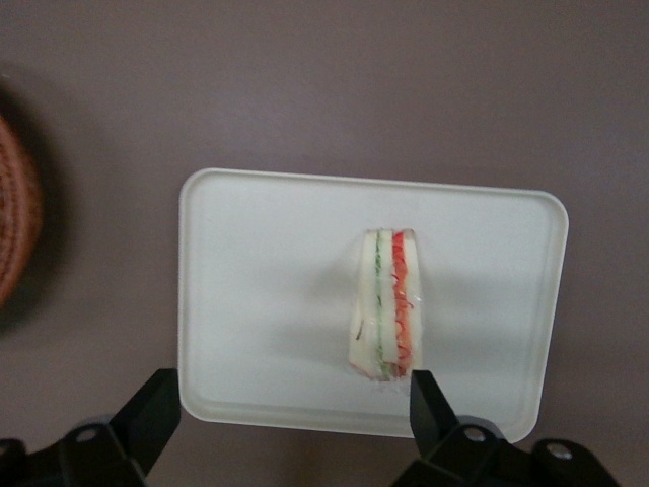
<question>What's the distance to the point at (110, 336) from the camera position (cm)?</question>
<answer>~41.4 cm</answer>
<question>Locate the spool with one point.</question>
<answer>I can't find the spool in this picture.</answer>
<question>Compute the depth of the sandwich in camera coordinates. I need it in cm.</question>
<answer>~33.7 cm</answer>
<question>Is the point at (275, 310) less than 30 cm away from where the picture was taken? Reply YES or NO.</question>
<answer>NO</answer>
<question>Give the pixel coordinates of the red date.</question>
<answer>I don't see a red date.</answer>
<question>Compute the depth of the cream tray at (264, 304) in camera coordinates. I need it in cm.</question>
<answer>~40.2 cm</answer>
